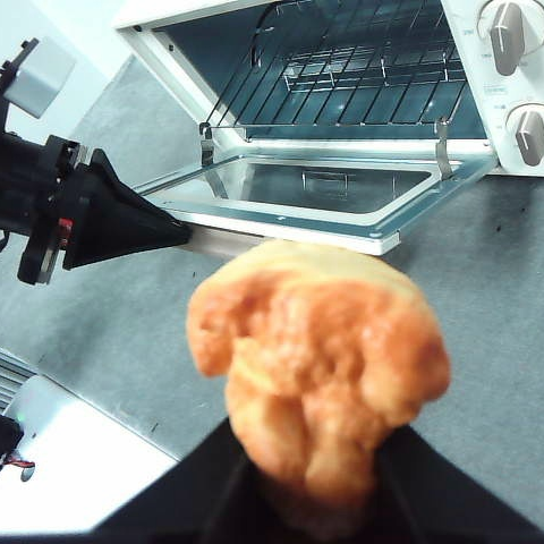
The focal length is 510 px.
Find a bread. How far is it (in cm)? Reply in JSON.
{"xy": [320, 374], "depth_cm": 8.1}
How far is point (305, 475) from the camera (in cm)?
7.9
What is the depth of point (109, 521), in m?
0.069
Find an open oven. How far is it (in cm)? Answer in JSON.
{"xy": [528, 69], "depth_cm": 28.4}
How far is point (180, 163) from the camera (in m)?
0.658
